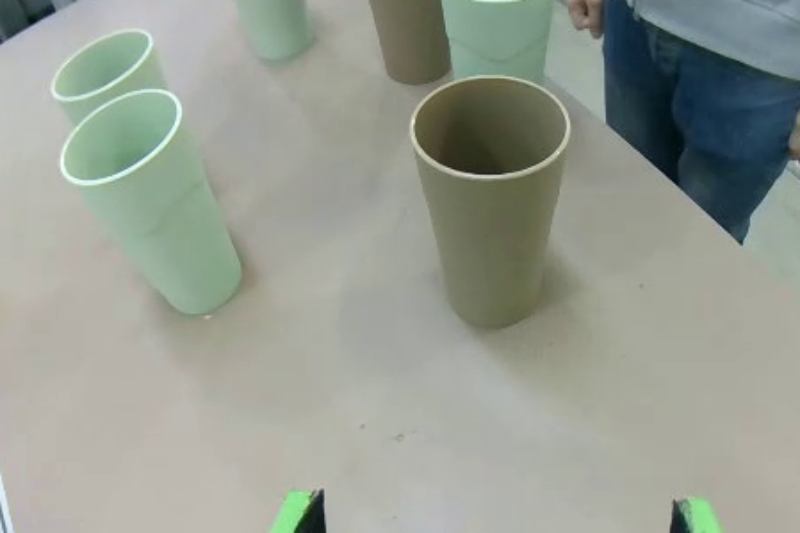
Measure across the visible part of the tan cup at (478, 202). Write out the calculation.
True size ≈ 7.0 cm
Edges: (428, 202), (555, 202)
Size in pixels = 555 - 428 = 127 px
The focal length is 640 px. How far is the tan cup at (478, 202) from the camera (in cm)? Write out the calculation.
Distance = focal length · true size / size in pixels = 640 · 7.0 / 127 = 35.3 cm
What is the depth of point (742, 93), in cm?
65.2
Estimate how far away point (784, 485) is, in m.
0.370
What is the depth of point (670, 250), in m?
0.480
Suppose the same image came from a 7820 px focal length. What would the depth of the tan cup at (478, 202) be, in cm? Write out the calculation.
Distance = focal length · true size / size in pixels = 7820 · 7.0 / 127 = 431.0 cm
